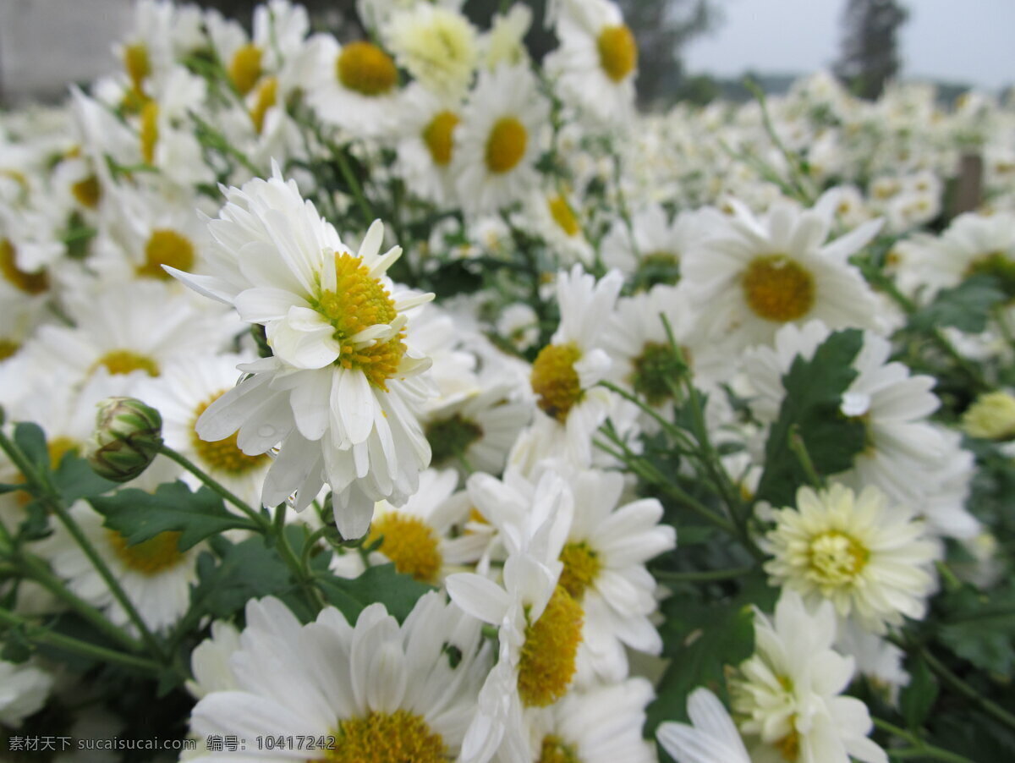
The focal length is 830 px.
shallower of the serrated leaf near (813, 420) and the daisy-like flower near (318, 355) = the daisy-like flower
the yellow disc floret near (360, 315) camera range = 9.0 cm
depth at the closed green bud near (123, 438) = 10.3 cm
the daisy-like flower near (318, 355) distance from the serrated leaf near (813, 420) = 9.9 cm
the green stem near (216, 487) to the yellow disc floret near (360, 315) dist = 3.1 cm
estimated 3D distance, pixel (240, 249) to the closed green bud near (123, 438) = 3.5 cm
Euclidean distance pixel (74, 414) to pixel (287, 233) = 10.0 cm
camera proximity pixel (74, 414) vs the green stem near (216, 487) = the green stem near (216, 487)
